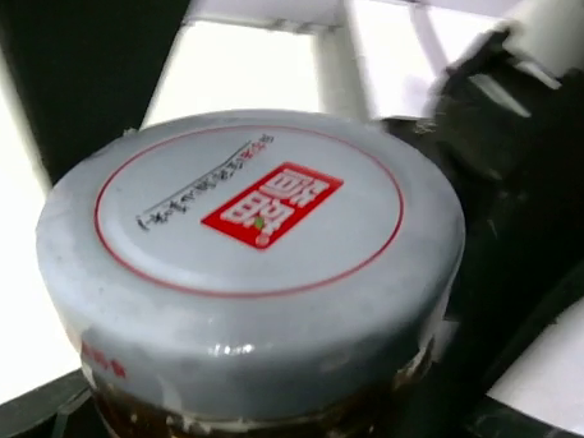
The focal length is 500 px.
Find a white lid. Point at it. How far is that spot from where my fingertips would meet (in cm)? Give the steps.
Where the fingertips would meet: pixel (270, 342), depth ≈ 14.9 cm
White lid: pixel (248, 264), depth ≈ 6.7 cm
Ahead = object depth − fingertip depth = 6.7 − 14.9 = -8.2 cm
Right of the fingertips ≈ 0.0 cm
Down from the fingertips ≈ -2.0 cm
Total distance = √(ahead² + right² + down²) = √((-8.2)² + 0.0² + (-2.0)²) = 8.4 cm
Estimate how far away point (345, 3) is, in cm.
55.1
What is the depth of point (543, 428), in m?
0.078
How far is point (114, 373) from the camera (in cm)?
6.6
